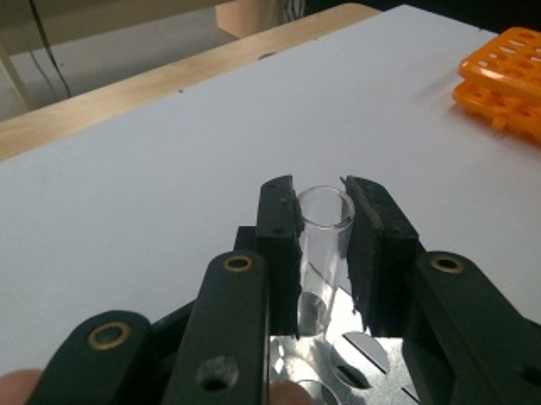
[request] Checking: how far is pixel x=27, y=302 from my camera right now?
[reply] 21.3 centimeters
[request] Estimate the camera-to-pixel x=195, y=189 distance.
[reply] 27.6 centimeters
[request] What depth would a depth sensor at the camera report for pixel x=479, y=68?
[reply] 31.0 centimeters
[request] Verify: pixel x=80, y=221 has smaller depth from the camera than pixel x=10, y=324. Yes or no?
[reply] No
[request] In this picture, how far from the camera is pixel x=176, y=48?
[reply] 197.4 centimeters
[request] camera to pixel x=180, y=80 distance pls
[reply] 43.4 centimeters
